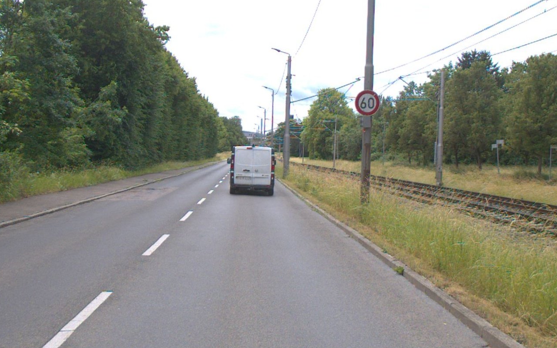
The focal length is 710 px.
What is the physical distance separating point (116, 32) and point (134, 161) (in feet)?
27.7

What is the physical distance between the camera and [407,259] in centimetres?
1036

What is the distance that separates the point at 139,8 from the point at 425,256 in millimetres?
39859

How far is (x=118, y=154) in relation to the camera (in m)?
44.9

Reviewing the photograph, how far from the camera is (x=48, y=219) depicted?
17.3m

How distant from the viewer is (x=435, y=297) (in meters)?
8.02

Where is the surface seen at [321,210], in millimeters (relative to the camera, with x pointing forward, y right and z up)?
(20564, 1248, -1018)

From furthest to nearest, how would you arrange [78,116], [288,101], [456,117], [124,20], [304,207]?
[456,117] → [288,101] → [124,20] → [78,116] → [304,207]

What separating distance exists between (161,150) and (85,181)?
1606 inches

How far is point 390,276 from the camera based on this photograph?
948 centimetres

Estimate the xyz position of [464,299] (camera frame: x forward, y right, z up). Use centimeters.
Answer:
(755, 197, -127)

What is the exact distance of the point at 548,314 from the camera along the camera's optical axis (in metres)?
6.60

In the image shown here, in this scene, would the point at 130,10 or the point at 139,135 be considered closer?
the point at 130,10

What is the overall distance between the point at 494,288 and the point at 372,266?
8.33 ft

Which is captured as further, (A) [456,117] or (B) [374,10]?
(A) [456,117]

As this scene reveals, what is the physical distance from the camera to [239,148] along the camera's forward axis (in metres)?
28.4

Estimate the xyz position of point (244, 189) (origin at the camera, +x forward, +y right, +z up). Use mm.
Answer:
(28312, -1366, -576)

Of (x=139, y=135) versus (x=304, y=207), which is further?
(x=139, y=135)

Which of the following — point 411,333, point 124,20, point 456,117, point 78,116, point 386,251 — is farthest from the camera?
point 456,117

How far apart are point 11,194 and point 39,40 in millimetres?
10614

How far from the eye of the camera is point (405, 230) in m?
12.9

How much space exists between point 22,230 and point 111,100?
30.0 metres

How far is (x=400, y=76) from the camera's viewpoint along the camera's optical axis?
52.2 m
